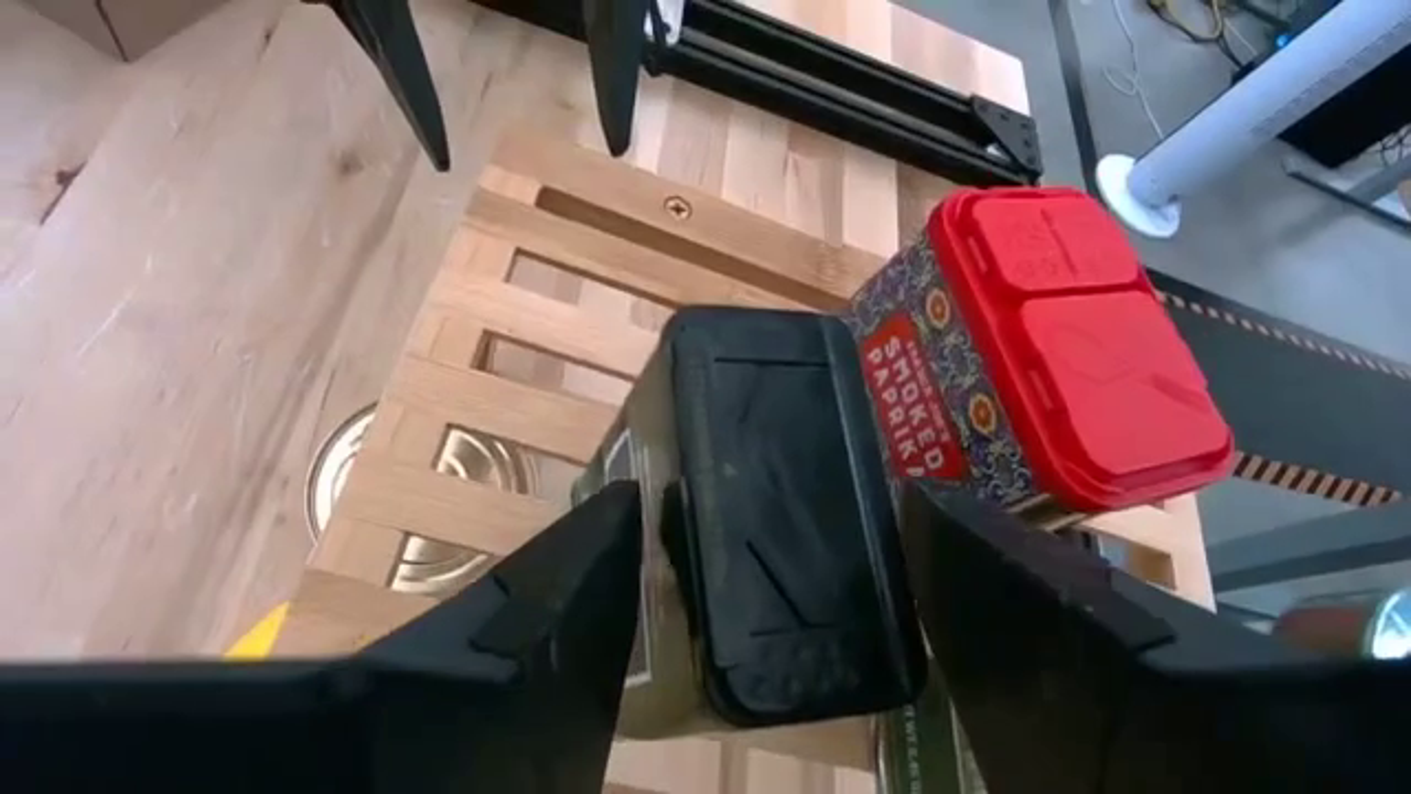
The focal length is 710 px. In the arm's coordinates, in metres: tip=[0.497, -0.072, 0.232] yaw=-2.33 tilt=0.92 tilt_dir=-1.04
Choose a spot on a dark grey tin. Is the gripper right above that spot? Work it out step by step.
Dark grey tin: at (770, 508)
Spot straight below the gripper: (771, 519)
Offset right in the image ~ -0.005 m
Offset up in the image ~ -0.002 m
Image right, in the arm's axes = (cos(yaw), sin(yaw)) = (cos(-2.33), sin(-2.33)) = (-0.688, -0.725)
Image up, in the arm's axes = (-sin(yaw), cos(yaw)) = (0.725, -0.688)
Move = offset right * image right + offset up * image up = -0.005 * (-0.688, -0.725) + (-0.002) * (0.725, -0.688) = (0.002, 0.005) m
Target = tip + move = (0.497, -0.072) + (0.002, 0.005) = (0.499, -0.067) m
Length of the move = sqrt(0.002**2 + 0.005**2) = 0.005 m
Lined up (within 0.02 m)? 0.005 < 0.02, so yes
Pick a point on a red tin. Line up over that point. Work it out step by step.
Red tin: at (1037, 362)
Spot straight below the gripper: (771, 519)
Offset right in the image ~ 0.045 m
Offset up in the image ~ 0.029 m
Image right, in the arm's axes = (cos(yaw), sin(yaw)) = (cos(-2.33), sin(-2.33)) = (-0.688, -0.725)
Image up, in the arm's axes = (-sin(yaw), cos(yaw)) = (0.725, -0.688)
Move = offset right * image right + offset up * image up = 0.045 * (-0.688, -0.725) + 0.029 * (0.725, -0.688) = (-0.010, -0.053) m
Target = tip + move = (0.497, -0.072) + (-0.010, -0.053) = (0.487, -0.125) m
Length of the move = sqrt((-0.010)**2 + (-0.053)**2) = 0.054 m
Lined up before the move (within 0.02 m)? 0.054 >= 0.02, so no
